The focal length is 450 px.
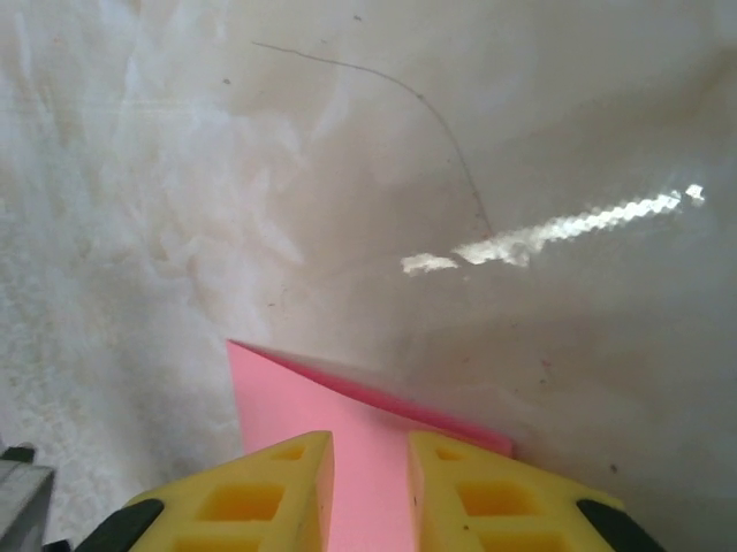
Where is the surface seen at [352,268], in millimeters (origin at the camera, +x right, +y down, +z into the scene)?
(-4, -3, 101)

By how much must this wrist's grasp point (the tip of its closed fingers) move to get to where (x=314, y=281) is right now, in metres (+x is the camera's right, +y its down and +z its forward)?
(-0.014, -0.035, 0.016)

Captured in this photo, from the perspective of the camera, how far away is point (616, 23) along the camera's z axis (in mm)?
60

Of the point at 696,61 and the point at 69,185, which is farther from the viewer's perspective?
the point at 69,185

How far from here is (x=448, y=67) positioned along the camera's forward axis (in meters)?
0.08

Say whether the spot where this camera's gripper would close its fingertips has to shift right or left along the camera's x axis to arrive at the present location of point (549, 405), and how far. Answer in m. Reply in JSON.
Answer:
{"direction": "right", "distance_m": 0.031}

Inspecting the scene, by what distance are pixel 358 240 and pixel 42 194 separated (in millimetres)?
207

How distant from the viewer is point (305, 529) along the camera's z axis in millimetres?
62

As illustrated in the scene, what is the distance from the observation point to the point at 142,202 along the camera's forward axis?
15.7 centimetres

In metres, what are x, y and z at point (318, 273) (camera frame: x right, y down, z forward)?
(-0.012, -0.002, 0.108)

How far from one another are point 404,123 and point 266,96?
40 mm

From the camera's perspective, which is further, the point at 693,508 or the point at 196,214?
the point at 196,214

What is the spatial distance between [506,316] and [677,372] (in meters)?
0.03

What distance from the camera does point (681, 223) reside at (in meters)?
0.06

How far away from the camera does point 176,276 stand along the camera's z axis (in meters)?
0.15

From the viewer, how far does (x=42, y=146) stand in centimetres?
20.7

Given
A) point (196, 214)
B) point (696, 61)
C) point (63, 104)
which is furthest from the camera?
point (63, 104)

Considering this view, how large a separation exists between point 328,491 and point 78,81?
17.2cm

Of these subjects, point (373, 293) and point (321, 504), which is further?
point (373, 293)

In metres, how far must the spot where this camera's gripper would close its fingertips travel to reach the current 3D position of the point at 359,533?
0.04

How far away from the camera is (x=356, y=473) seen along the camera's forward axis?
0.12m

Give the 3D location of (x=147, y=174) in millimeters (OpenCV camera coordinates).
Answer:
(-74, -36, 150)

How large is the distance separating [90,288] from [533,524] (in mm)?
218

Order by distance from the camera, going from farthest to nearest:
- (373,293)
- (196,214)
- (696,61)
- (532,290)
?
1. (196,214)
2. (373,293)
3. (532,290)
4. (696,61)

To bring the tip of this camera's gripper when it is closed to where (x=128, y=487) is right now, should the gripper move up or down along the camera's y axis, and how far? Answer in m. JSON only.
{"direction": "down", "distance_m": 0.080}

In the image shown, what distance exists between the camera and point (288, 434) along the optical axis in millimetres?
133
